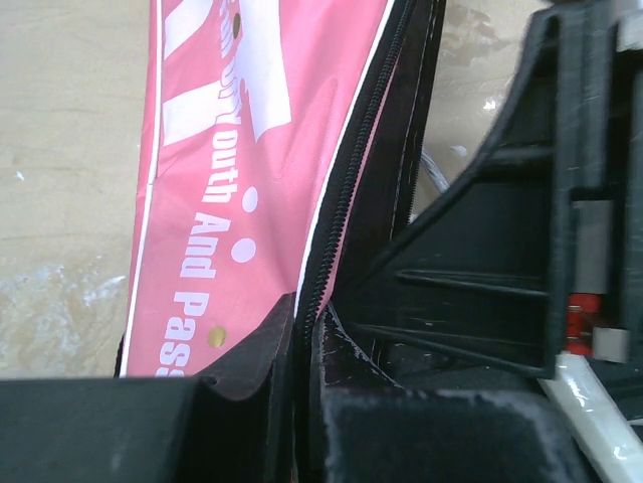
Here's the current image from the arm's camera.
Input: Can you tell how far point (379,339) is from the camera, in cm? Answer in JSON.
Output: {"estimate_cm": 13.8}
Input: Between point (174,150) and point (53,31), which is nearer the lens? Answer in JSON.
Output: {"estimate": "point (174,150)"}
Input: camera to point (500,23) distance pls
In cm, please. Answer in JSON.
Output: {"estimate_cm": 27.6}
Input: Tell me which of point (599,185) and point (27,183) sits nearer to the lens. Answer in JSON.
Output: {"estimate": "point (599,185)"}
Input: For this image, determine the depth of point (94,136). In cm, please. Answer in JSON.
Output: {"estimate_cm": 26.8}
